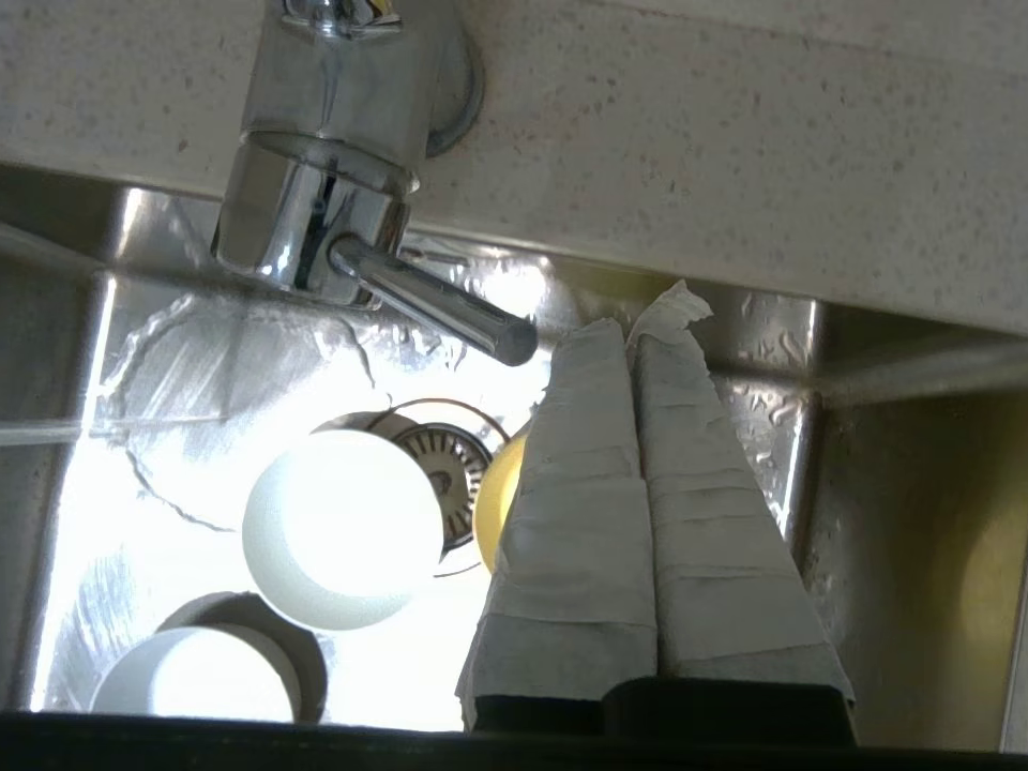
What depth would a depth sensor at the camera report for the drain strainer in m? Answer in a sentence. The drain strainer is at a depth of 0.448 meters.
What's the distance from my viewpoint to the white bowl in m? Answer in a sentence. The z-distance from the camera to the white bowl is 0.444 meters.
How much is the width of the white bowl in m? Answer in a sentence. The white bowl measures 0.121 meters across.
